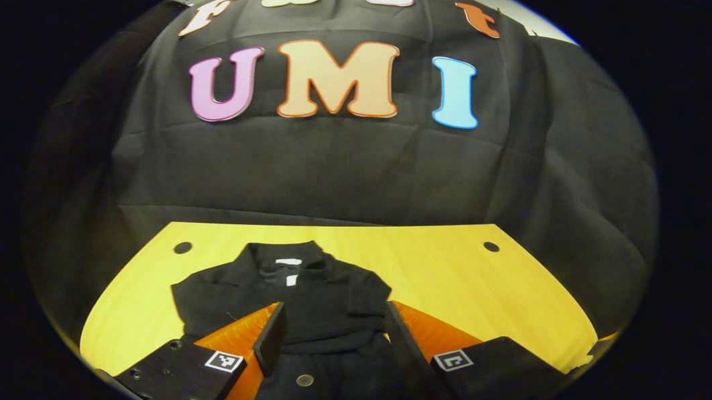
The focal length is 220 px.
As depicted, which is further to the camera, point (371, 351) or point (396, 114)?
point (396, 114)

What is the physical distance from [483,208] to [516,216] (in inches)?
6.53

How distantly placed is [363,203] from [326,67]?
487mm

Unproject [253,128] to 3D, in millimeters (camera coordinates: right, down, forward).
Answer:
(-308, -256, 573)

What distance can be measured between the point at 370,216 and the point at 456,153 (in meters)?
0.35

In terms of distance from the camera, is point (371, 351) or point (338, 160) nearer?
point (371, 351)

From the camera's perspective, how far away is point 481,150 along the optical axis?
1.860 feet

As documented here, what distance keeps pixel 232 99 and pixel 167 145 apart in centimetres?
33.2

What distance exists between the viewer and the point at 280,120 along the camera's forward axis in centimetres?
56.7

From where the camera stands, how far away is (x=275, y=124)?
1.879 feet

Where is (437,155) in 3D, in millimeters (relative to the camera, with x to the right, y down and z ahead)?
(243, -150, 589)

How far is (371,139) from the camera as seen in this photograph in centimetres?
58.7

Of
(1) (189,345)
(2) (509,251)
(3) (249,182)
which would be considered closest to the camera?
(1) (189,345)

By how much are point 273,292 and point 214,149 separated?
22.94 inches

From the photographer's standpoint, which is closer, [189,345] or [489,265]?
[189,345]

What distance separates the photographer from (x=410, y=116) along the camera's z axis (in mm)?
560

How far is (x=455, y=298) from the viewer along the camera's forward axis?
300 mm

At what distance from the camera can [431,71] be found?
501 mm

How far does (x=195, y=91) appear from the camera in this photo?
19.62 inches

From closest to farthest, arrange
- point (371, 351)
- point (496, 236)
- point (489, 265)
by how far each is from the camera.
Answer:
1. point (371, 351)
2. point (489, 265)
3. point (496, 236)

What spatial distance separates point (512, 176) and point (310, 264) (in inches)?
26.86

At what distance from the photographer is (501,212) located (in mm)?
618

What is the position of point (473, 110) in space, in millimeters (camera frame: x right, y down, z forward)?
(367, -318, 535)
